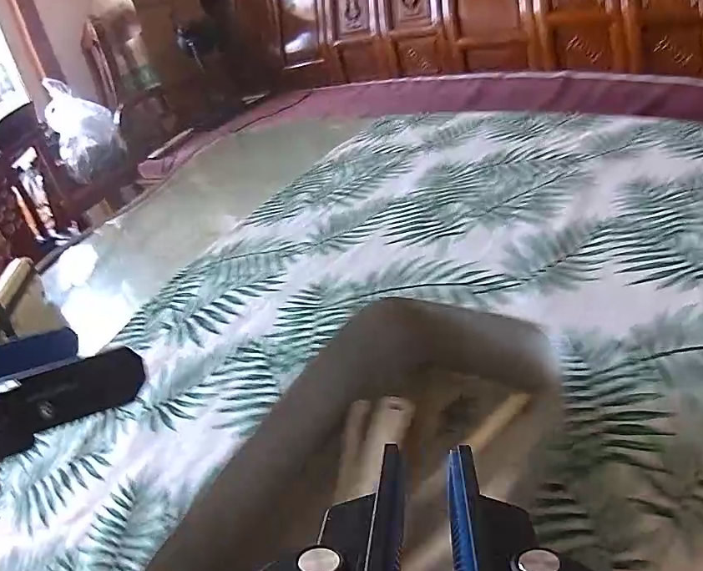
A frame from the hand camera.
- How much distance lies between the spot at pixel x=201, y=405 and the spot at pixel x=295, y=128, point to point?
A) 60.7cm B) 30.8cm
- A)
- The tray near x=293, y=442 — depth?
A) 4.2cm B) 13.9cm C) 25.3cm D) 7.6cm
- C)
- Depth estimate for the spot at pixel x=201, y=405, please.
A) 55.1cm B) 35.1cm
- B)
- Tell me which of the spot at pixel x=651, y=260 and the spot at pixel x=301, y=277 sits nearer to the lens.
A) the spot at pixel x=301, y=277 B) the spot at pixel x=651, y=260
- B)
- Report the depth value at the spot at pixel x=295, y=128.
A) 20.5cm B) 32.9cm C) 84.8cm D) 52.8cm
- C)
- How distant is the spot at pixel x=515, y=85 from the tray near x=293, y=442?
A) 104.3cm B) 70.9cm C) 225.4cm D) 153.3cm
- A)
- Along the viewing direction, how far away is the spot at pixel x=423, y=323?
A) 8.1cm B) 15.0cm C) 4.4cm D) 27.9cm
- D)
